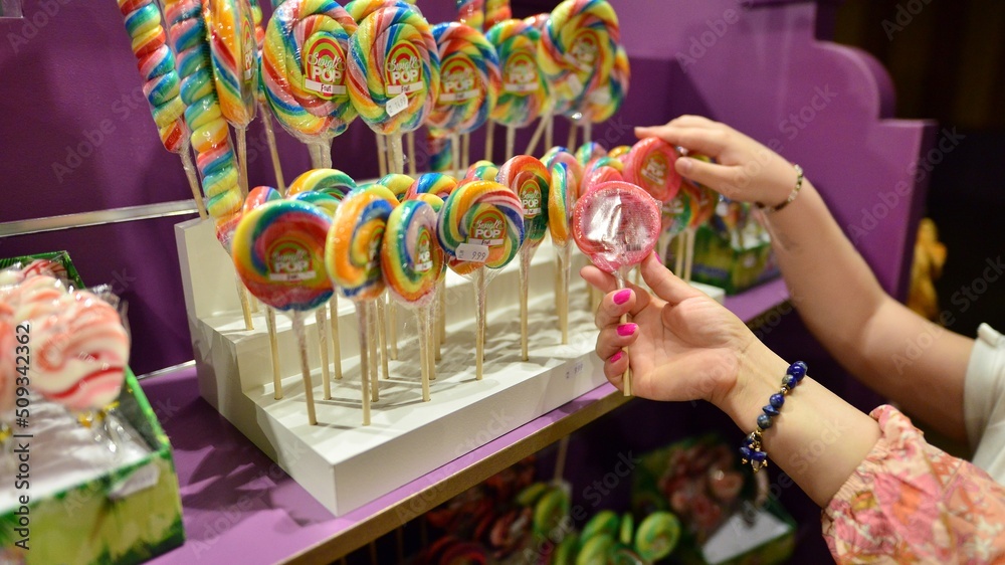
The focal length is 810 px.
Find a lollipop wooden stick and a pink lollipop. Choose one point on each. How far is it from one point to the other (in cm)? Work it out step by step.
Lollipop wooden stick: pixel (624, 321), depth ~ 55.9 cm
Pink lollipop: pixel (616, 231), depth ~ 54.3 cm
Gap across the image ~ 6.1 cm
Depth gap = 55.9 - 54.3 = 1.6 cm
Straight-line distance = sqrt(gap across the image**2 + depth gap**2) = sqrt(6.1**2 + 1.6**2) = 6.3 cm
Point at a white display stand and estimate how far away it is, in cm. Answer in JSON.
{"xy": [401, 405], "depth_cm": 50.5}
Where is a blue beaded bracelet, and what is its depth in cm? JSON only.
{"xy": [769, 413], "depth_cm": 51.9}
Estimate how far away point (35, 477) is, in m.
0.395
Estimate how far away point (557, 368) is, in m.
0.563
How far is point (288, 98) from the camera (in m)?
0.518
